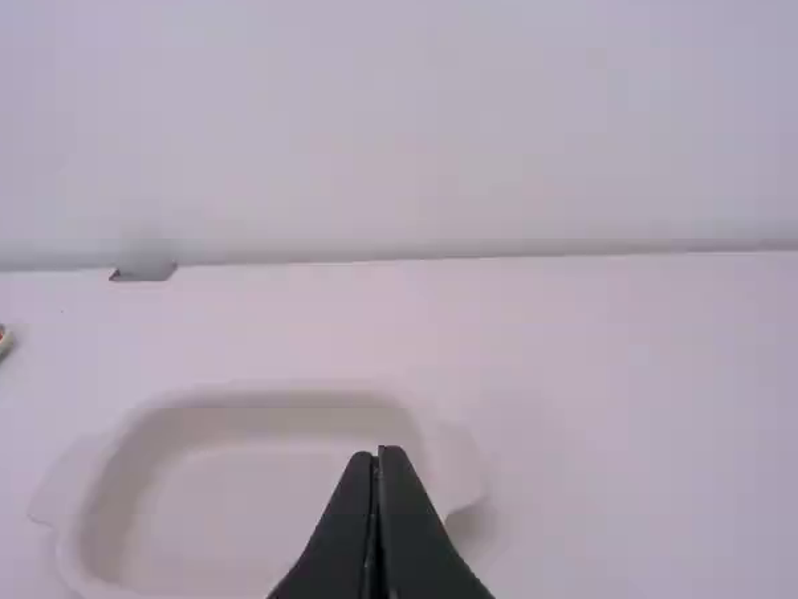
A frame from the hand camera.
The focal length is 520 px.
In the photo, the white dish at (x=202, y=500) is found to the left of the gripper.
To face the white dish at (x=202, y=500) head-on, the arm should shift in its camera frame down.
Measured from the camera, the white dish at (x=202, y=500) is 31.6 cm away.
